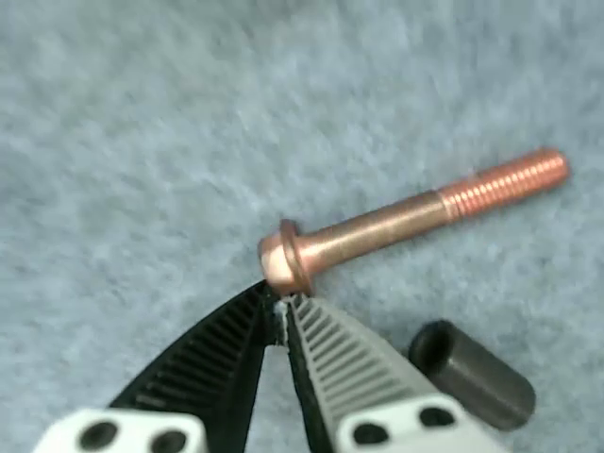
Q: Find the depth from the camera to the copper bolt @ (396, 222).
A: Approximately 0.104 m
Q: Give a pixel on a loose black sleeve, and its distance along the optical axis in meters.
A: (472, 373), 0.117 m
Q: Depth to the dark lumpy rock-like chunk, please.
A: Can't see any dark lumpy rock-like chunk
